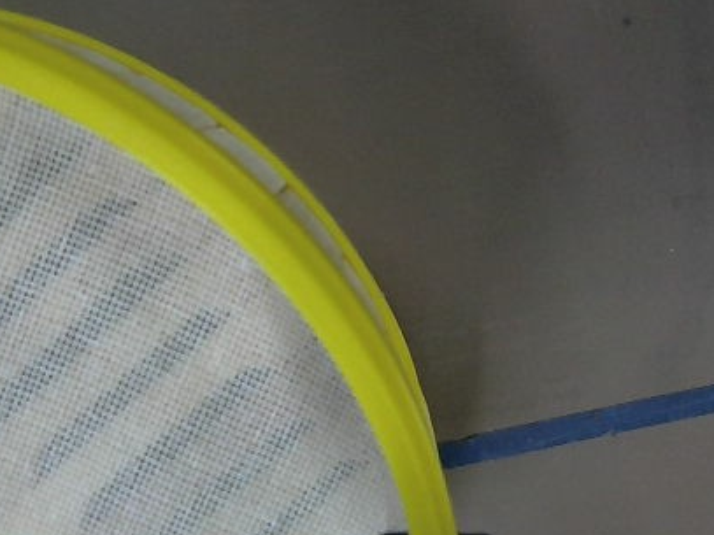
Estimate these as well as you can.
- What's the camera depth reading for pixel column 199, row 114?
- 13.5 centimetres
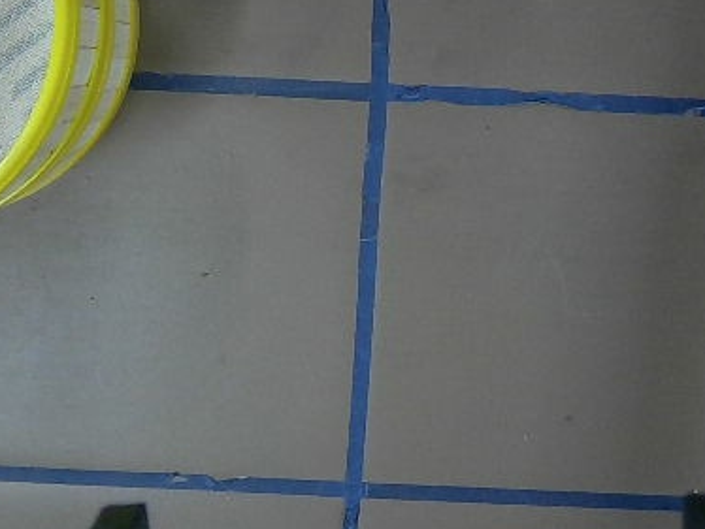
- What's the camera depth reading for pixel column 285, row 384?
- 52.6 centimetres
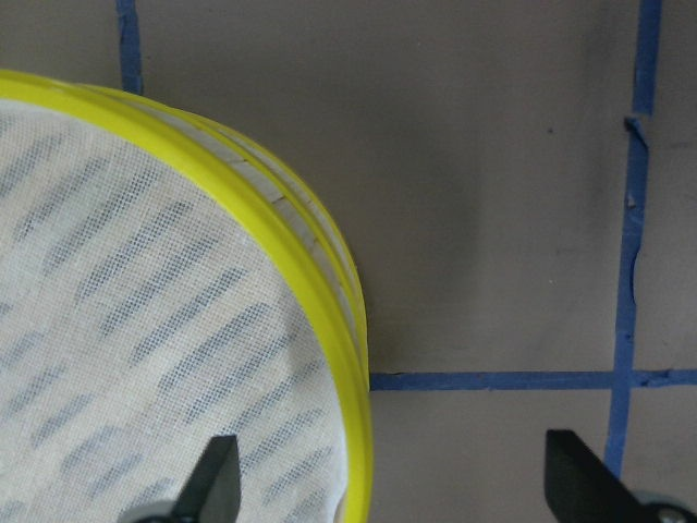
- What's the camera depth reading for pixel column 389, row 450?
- 27.6 centimetres
